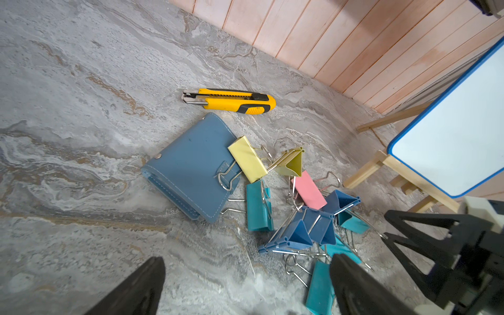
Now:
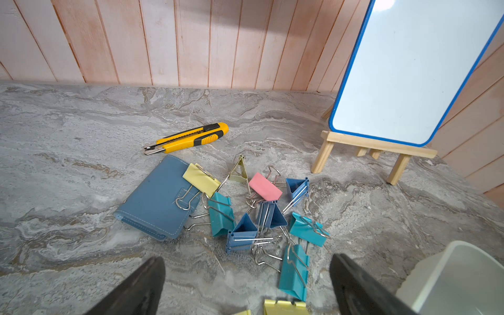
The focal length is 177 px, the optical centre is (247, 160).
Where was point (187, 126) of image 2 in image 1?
[230, 84]
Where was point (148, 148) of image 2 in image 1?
[187, 94]
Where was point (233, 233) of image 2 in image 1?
[289, 242]
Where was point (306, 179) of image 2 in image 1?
[356, 198]
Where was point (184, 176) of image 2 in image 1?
[230, 147]
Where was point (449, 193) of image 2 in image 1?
hidden
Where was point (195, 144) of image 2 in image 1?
[239, 110]
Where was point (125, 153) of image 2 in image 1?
[157, 89]
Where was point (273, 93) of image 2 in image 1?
[317, 83]
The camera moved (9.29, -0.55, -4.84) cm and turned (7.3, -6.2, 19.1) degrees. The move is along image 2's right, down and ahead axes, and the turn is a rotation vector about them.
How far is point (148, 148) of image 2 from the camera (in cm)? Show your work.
Match in image 1: (187, 94)
Lens distortion: small
Without the rotation = (187, 94) rotated by (-7.3, 6.2, -19.1) degrees = (196, 138)
Parallax in x = 196 - 148 = 48 px
Pixels from centre = 196 - 247 = -51 px
Depth = (focal length * move right - pixels from centre * move ahead) / parallax = (177 * 9.29 - (-51) * (-4.84)) / 48 = (1644.33 - 246.84) / 48 = 1397.49 / 48 = 29.1 cm
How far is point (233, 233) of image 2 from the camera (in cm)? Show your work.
Match in image 1: (289, 242)
Lens distortion: small, but non-square pixels can throw off triangulation
Depth ~ 19.3 cm
